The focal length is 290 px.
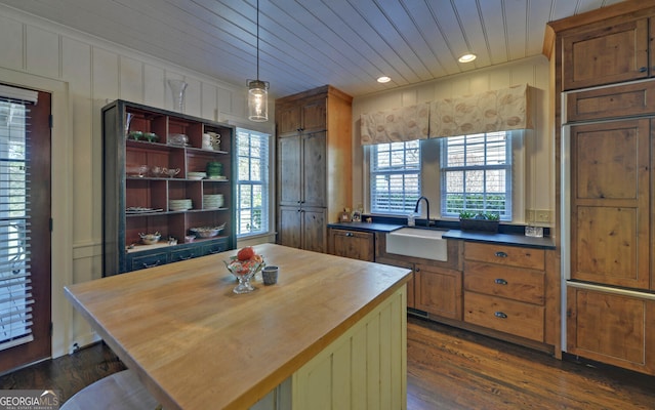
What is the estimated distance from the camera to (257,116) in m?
1.92

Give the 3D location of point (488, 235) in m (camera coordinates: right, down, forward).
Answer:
(1.60, 0.30, 2.94)

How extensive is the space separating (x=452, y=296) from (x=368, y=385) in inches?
72.8

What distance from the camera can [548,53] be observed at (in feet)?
8.82

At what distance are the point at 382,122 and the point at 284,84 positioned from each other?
130 centimetres

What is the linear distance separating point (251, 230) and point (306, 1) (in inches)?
108

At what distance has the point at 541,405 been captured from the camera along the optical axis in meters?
1.87

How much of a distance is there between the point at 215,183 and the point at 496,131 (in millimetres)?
3124

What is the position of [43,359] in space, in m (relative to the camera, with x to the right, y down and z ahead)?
(-2.24, 1.22, 2.32)

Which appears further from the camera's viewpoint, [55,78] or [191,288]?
[55,78]

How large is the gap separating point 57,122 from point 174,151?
3.00ft

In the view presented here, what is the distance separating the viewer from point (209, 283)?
151cm

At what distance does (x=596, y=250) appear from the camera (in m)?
2.20

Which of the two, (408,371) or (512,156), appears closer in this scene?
(408,371)

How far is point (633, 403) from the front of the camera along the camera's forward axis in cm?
190

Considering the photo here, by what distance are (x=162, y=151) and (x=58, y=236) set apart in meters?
1.14

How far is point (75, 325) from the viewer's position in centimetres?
248

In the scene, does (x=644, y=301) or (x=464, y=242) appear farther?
(x=464, y=242)

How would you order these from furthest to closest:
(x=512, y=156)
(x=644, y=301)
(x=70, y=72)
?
(x=512, y=156), (x=70, y=72), (x=644, y=301)

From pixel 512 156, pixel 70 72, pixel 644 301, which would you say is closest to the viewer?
pixel 644 301

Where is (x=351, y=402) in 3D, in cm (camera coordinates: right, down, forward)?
(10, 81, 121)

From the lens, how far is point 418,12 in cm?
214

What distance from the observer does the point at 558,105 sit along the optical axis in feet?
7.61
